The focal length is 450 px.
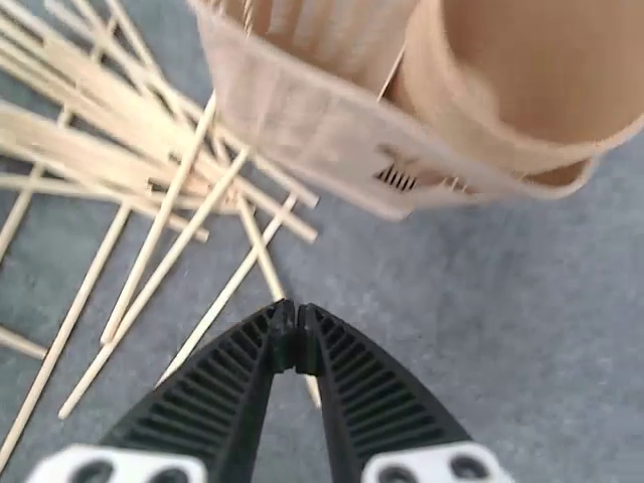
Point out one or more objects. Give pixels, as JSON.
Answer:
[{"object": "wall", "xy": [503, 81]}]

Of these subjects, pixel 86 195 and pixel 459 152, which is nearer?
pixel 459 152

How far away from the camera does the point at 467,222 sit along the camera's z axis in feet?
1.052

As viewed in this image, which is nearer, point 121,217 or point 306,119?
point 306,119

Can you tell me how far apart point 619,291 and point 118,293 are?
352mm

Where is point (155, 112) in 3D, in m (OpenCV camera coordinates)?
(-0.106, -0.078, 0.273)

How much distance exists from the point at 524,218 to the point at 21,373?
1.113 ft

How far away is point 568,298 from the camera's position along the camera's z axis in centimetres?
33.4

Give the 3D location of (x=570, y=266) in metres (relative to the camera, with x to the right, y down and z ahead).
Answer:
(0.175, 0.018, 0.336)

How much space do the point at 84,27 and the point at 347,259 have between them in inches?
8.51

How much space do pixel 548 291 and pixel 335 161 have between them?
7.78 inches

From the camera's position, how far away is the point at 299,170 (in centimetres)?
29.4

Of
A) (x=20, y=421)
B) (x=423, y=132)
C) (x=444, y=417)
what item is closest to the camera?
(x=444, y=417)

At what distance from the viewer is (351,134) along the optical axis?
0.181m

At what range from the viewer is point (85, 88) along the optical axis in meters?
0.269

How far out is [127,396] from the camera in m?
0.273

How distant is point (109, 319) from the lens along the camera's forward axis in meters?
0.268

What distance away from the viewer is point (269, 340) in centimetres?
11.6
